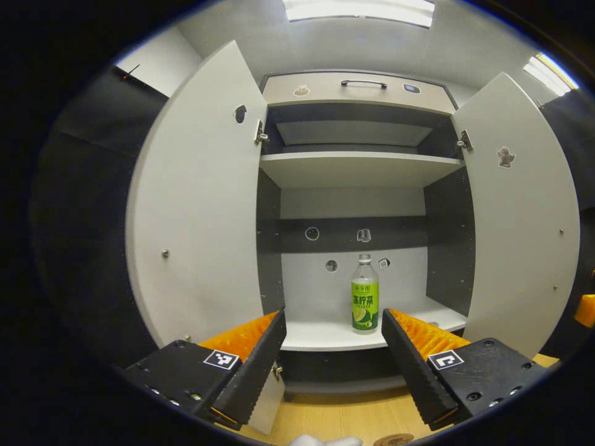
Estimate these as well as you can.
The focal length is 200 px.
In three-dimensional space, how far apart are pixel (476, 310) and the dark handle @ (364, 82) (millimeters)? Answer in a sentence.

The vector from pixel (476, 310) to the dark handle @ (364, 82) has a length of 666 millimeters.

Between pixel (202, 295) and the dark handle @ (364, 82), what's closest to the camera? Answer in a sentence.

Measured from the camera, the closer of pixel (202, 295) and the dark handle @ (364, 82) is pixel (202, 295).

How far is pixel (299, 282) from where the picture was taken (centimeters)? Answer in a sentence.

From the viewpoint of this photo, pixel (299, 282) is 59.9 centimeters away.

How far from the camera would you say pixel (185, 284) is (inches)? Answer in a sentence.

From the lens, pixel (185, 284) is about 6.3 inches away.

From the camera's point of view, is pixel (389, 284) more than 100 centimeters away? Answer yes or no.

No

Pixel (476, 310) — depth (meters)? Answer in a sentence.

The z-distance from the camera to pixel (476, 310) is 0.258 meters.

